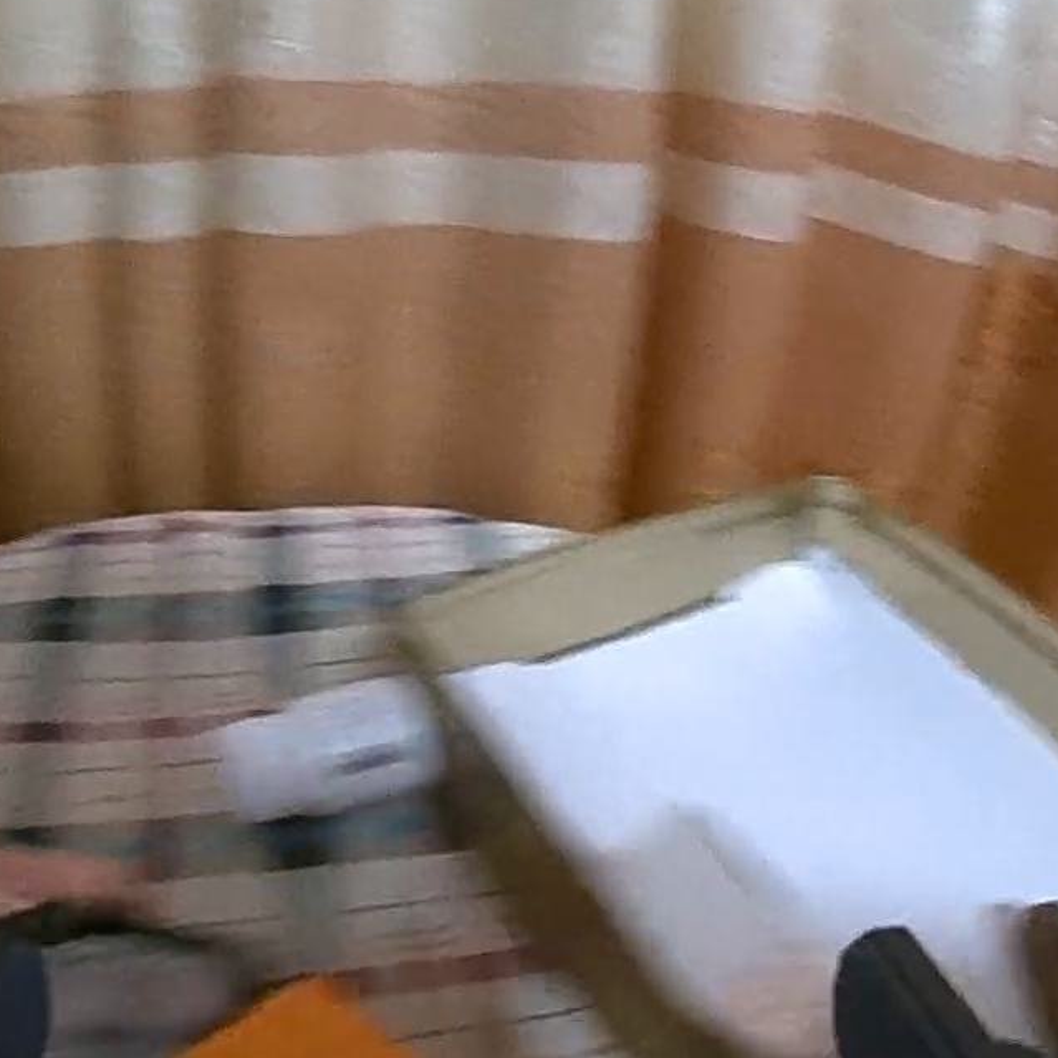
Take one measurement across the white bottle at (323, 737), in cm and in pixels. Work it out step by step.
True size ≈ 3.6 cm
Edge pixels: (310, 693), (346, 812)
Size in the image = √((346 - 310)² + (812 - 693)²) = 124 px
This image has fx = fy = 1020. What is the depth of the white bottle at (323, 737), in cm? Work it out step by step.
Depth = focal length × true size / size in the image = 1020 × 3.6 / 124 = 29.6 cm
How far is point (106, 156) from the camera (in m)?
0.368
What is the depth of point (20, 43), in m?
0.335
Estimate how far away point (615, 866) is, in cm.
24.5
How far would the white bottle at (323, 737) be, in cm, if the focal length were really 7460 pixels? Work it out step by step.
Depth = focal length × true size / size in the image = 7460 × 3.6 / 124 = 216.6 cm
